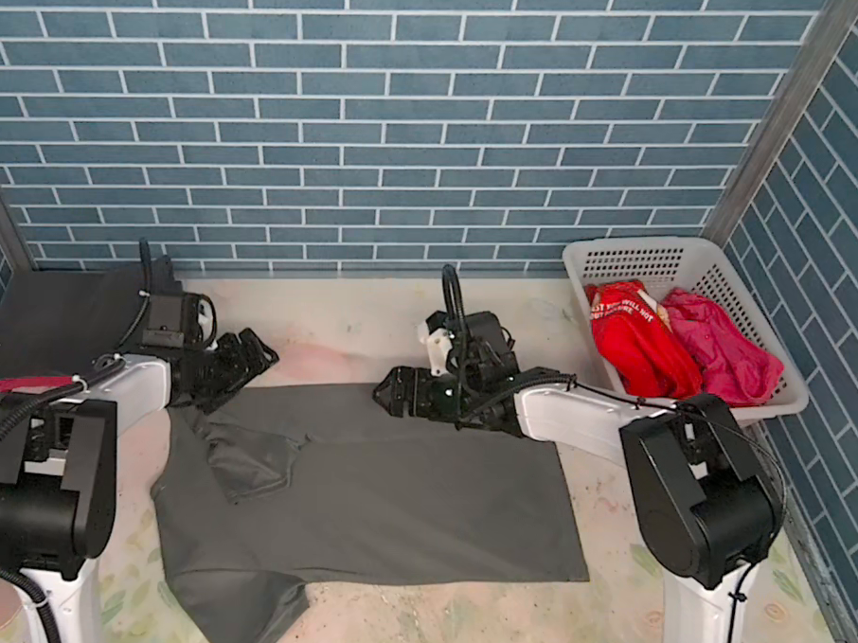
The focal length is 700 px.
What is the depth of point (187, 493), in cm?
96.2
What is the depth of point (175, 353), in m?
0.79
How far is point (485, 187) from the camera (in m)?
1.12
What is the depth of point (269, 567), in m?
0.90
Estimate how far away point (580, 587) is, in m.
0.88
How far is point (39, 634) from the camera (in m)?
0.59
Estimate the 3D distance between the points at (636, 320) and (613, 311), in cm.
3.4
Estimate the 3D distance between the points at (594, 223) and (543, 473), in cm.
46.0
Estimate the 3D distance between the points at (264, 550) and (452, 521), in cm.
25.4
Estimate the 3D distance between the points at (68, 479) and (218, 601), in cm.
39.8
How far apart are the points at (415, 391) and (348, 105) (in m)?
0.43
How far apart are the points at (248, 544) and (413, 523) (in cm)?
22.1
